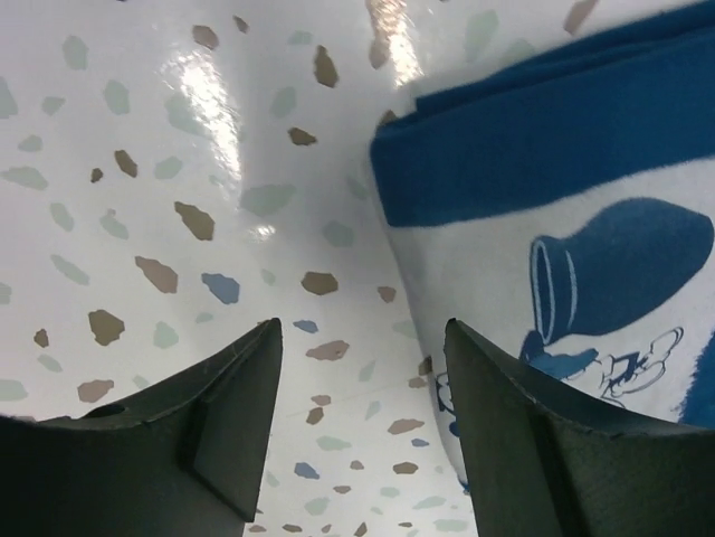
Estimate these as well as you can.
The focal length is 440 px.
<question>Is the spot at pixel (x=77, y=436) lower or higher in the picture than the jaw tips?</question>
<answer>Lower</answer>
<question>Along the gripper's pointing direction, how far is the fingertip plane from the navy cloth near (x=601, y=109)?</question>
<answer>49 millimetres</answer>
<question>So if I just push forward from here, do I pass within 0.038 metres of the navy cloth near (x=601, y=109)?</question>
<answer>Nope</answer>
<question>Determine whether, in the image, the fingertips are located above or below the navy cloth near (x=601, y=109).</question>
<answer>Below</answer>
